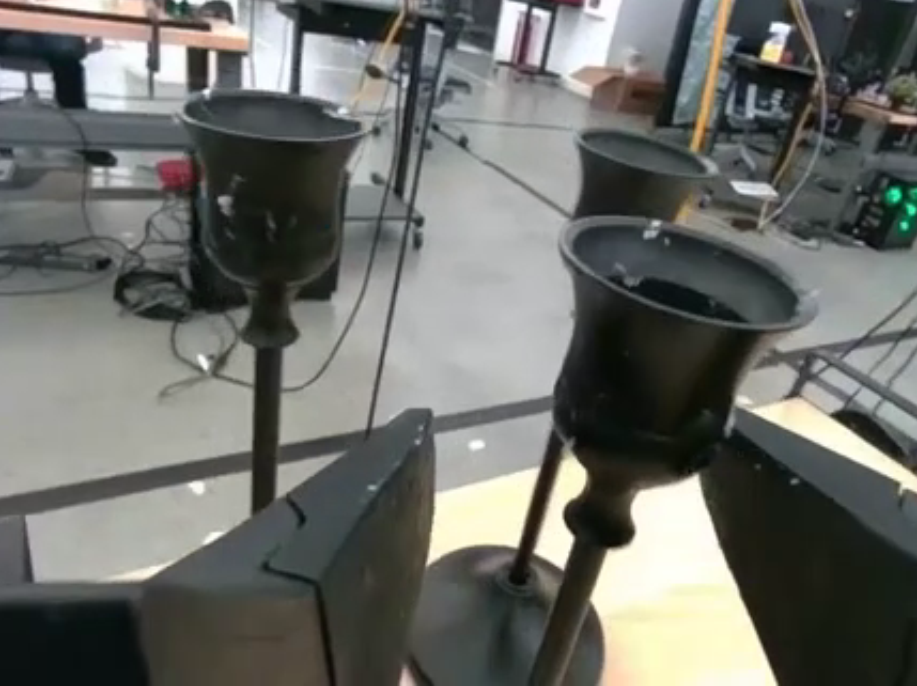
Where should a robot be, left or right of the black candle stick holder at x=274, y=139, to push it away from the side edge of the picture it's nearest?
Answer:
Left.
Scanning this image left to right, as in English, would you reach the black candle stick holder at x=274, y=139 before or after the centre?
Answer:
Before.
